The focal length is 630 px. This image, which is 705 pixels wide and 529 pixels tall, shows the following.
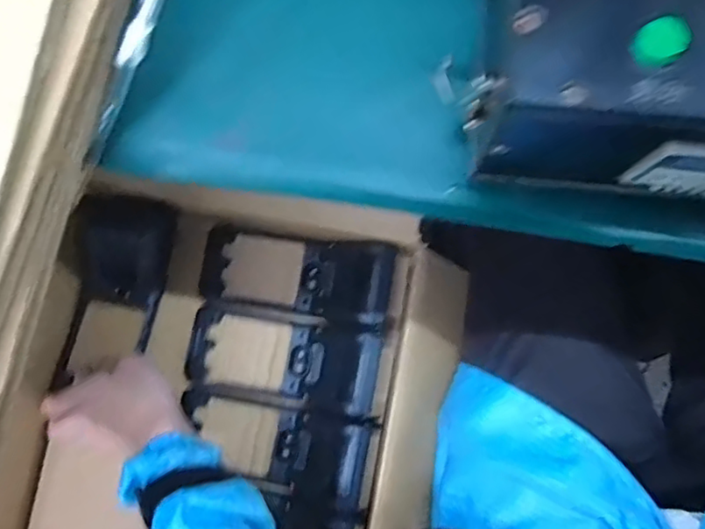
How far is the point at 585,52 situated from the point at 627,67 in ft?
0.052

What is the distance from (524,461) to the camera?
1.545ft

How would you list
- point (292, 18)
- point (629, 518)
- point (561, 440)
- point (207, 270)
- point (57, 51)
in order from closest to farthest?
point (57, 51) < point (292, 18) < point (629, 518) < point (561, 440) < point (207, 270)

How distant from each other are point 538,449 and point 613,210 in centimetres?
22.5

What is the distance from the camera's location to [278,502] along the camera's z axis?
0.553m

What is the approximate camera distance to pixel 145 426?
0.484 metres

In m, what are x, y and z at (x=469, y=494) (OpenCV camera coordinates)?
(0.094, 0.184, 0.500)

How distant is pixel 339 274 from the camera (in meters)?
0.565

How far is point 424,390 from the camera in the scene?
1.836 feet

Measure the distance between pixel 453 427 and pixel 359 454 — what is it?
0.264 feet

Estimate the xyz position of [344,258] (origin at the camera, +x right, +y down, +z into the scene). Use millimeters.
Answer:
(-7, -5, 562)

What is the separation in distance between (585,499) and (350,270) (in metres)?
0.259

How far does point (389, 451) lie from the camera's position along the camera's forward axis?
53.2 cm

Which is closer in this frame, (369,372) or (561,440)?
(561,440)

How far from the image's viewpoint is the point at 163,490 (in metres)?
0.438

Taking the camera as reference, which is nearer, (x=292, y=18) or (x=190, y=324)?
(x=292, y=18)

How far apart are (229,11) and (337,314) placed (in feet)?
0.920

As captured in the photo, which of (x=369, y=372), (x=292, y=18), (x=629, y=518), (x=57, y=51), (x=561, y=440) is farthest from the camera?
(x=369, y=372)

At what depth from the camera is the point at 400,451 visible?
1.766 feet

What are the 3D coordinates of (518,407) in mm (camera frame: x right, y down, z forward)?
(128, 111, 482)

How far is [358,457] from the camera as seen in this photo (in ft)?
1.702

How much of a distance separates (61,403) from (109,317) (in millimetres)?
89

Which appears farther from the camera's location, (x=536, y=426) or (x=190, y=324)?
(x=190, y=324)
